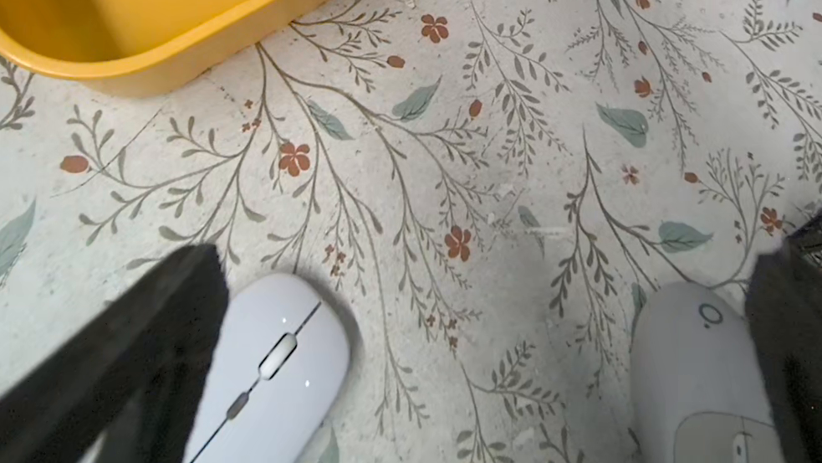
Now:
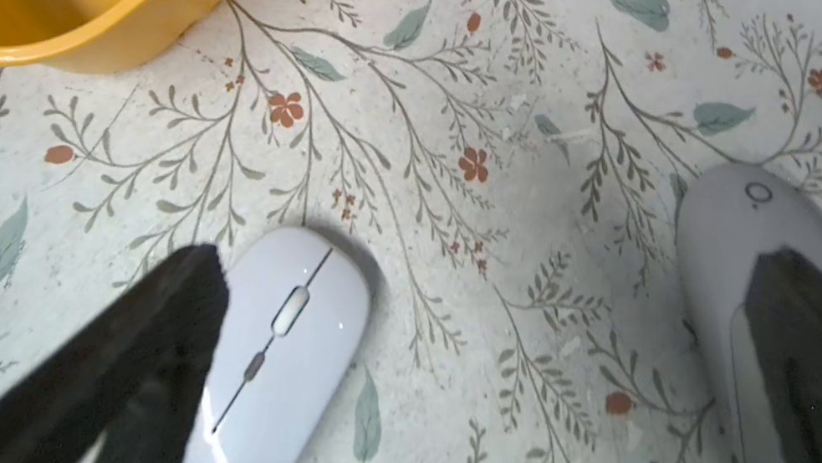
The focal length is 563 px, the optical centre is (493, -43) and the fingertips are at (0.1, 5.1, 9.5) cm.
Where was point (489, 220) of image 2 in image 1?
[465, 299]
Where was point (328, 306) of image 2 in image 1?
[310, 358]
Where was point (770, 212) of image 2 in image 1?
[719, 334]
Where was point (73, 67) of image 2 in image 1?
[104, 88]
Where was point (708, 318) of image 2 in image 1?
[654, 429]
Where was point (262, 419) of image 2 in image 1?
[235, 460]
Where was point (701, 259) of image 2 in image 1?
[652, 371]
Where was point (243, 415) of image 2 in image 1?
[218, 453]
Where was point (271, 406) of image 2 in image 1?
[245, 449]
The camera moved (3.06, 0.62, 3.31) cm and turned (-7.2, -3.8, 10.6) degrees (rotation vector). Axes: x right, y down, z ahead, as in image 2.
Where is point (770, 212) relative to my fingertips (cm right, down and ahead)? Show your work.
In image 1: (719, 334)
Lens distortion: small, but non-square pixels can throw off triangulation
Estimated depth ≈ 23.2 cm
Right of the camera ≈ 11.4 cm
Down from the camera ≈ 9.8 cm
Offset = (right, down, depth) - fingertips = (11.4, 9.8, 23.2) - (0.1, 5.1, 9.5) = (11.3, 4.7, 13.7) cm
Would the fingertips close on that exact spot? no
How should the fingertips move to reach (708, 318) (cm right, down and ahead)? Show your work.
In image 1: (654, 429)
Lens distortion: small, but non-square pixels can throw off triangulation
Estimated depth ≈ 22.1 cm
Right of the camera ≈ 8.5 cm
Down from the camera ≈ 13.2 cm
Offset = (right, down, depth) - fingertips = (8.5, 13.2, 22.1) - (0.1, 5.1, 9.5) = (8.4, 8.1, 12.6) cm
Would the fingertips close on that exact spot? no
